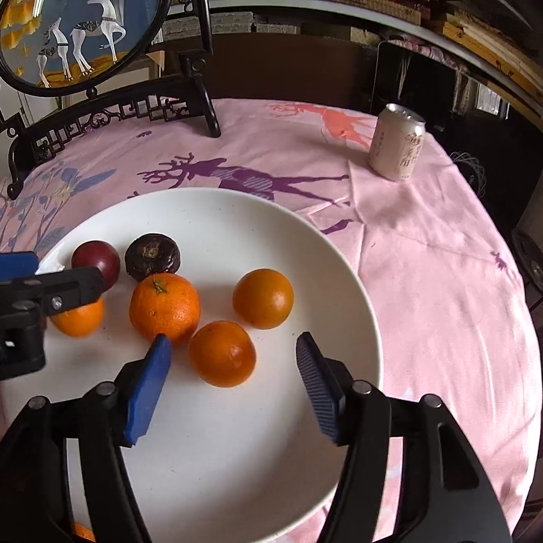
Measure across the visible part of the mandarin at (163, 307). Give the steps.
Actual span ≈ 4.2 cm
Edges: (130, 301), (200, 314)
Apparent span = √((200 − 130)² + (314 − 301)²) = 71 px
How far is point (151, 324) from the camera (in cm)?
13.7
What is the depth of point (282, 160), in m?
0.287
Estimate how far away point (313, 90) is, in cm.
76.0
